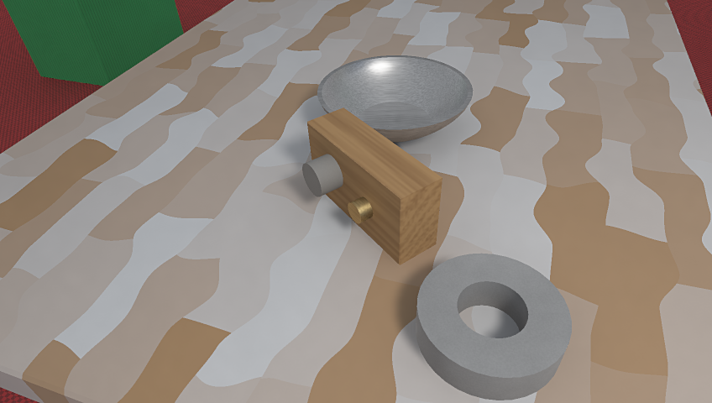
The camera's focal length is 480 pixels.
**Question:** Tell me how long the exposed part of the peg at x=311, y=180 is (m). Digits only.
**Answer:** 0.015

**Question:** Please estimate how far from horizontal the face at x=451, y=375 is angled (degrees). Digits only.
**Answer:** 90

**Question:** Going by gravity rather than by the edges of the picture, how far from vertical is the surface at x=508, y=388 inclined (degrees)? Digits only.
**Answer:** 0

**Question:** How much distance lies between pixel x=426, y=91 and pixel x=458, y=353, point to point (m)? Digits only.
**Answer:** 0.242

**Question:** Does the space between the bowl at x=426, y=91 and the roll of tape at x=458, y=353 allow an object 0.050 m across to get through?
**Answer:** Yes.

